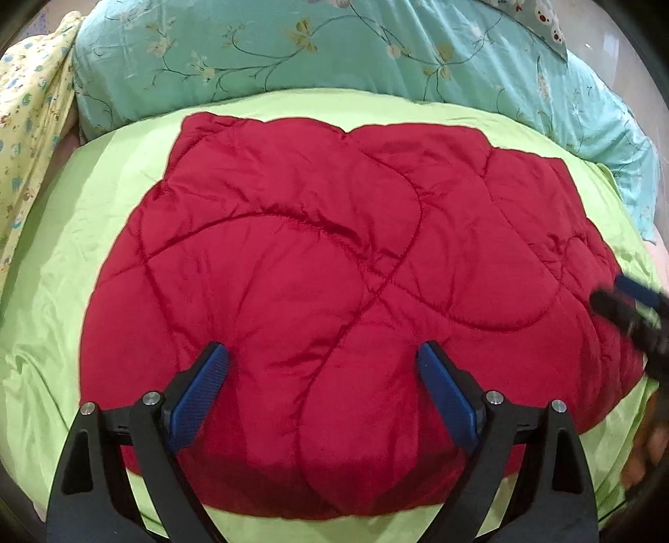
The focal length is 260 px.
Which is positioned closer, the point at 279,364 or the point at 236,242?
the point at 279,364

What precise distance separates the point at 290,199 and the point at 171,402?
4.55 inches

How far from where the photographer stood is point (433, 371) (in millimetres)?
86

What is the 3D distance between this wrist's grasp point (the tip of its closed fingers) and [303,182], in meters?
0.090

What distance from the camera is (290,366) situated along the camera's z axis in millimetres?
98

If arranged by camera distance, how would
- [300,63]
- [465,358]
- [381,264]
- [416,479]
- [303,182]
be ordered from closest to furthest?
[416,479], [465,358], [381,264], [303,182], [300,63]

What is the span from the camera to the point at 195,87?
34.7 centimetres

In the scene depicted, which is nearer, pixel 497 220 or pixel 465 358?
pixel 465 358

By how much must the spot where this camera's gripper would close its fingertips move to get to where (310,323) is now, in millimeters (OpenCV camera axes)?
(-5, -14, -25)

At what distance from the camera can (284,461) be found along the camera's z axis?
0.270 feet

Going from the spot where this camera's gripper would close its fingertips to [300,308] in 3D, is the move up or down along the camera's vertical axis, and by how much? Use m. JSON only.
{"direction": "up", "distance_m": 0.020}

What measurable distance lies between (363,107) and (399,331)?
1.321 feet

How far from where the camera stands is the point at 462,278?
11.6 cm

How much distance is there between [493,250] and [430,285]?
0.167 feet

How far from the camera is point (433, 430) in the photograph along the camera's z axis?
86 mm

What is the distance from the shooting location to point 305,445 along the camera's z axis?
0.085 metres

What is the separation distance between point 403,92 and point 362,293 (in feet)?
1.546

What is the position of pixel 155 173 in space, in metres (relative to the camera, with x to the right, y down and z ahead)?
(-0.239, -0.143, 0.291)

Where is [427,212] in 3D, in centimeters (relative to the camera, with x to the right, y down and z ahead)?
(6.2, -3.6, 14.1)

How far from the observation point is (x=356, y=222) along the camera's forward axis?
0.133m

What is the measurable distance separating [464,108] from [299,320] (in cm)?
53.4

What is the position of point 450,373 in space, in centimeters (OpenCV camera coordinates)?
(4.5, 3.6, 7.9)

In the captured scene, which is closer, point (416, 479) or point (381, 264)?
point (416, 479)

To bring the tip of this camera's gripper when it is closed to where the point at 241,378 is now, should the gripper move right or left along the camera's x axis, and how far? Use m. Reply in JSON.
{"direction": "left", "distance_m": 0.033}

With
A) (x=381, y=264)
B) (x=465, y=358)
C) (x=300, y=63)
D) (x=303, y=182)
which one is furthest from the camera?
(x=300, y=63)

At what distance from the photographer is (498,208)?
14.5 cm

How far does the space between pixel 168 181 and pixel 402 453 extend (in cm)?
21.4
